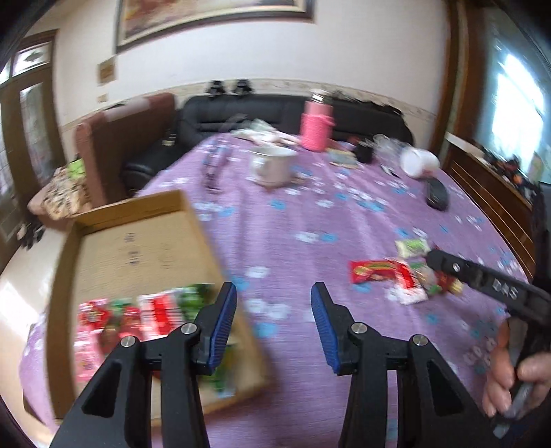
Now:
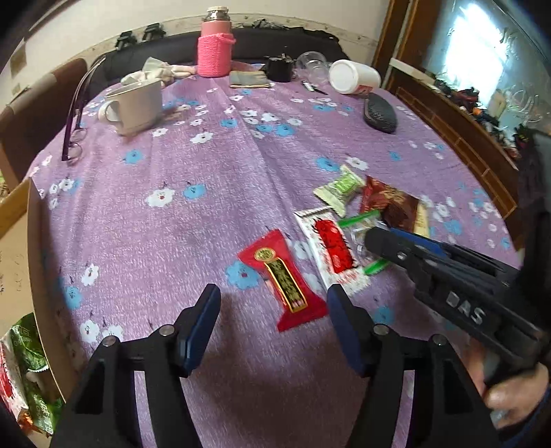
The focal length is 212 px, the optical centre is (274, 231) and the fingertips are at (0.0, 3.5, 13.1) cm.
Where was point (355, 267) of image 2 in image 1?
[419, 288]
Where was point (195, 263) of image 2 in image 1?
[335, 276]
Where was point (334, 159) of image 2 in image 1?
[407, 230]
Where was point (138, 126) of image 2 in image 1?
[278, 183]
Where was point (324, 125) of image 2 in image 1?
[400, 205]
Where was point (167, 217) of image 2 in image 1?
[315, 249]
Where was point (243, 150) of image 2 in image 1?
[355, 217]
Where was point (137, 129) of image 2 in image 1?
[276, 184]
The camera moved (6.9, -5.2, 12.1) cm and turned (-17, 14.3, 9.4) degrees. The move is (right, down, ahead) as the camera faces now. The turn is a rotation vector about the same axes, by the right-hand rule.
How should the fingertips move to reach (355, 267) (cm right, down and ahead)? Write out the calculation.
In image 1: (419, 288)
Lens distortion: too large to triangulate
Estimated depth ~ 14.8 cm
Right of the camera ~ 6.1 cm
Down from the camera ~ 2.7 cm
From the fingertips = (right, down, depth) - fingertips = (6.1, 2.7, 14.8) - (0.0, 3.5, 13.1) = (6.1, -0.8, 1.7) cm
Between the fingers? no
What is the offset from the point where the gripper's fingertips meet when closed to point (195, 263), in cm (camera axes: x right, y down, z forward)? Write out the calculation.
In image 1: (335, 276)
Lens distortion: too large to triangulate
Estimated depth ~ 14.2 cm
Right of the camera ~ -5.6 cm
Down from the camera ~ 2.2 cm
From the fingertips = (right, down, depth) - fingertips = (-5.6, 2.2, 14.2) - (0.0, 3.5, 13.1) = (-5.6, -1.3, 1.1) cm
Between the fingers? no
